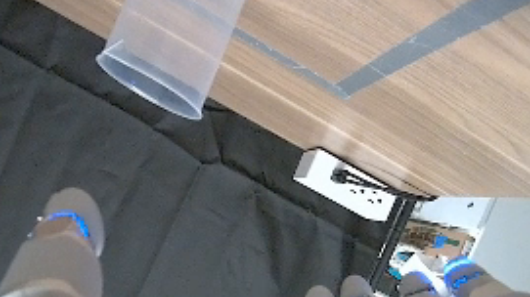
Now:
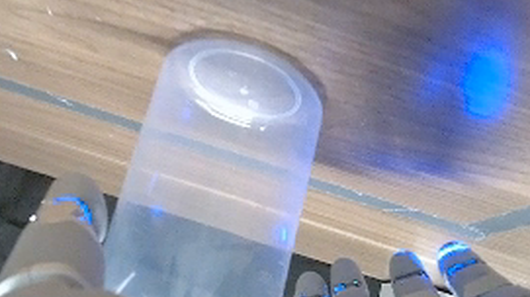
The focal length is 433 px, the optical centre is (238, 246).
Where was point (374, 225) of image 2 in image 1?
[288, 86]
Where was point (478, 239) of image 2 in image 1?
[345, 99]
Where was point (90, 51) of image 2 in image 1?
out of view
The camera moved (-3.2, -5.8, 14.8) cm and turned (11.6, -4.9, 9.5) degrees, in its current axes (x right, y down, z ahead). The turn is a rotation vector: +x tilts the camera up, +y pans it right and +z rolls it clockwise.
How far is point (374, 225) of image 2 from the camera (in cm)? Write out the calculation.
Same point in image 1: (288, 86)
Lens distortion: small, but non-square pixels can throw off triangulation
Depth: about 34.6 cm
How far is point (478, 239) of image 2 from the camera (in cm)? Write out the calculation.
Same point in image 1: (345, 99)
Lens distortion: small, but non-square pixels can throw off triangulation
Depth: about 29.3 cm
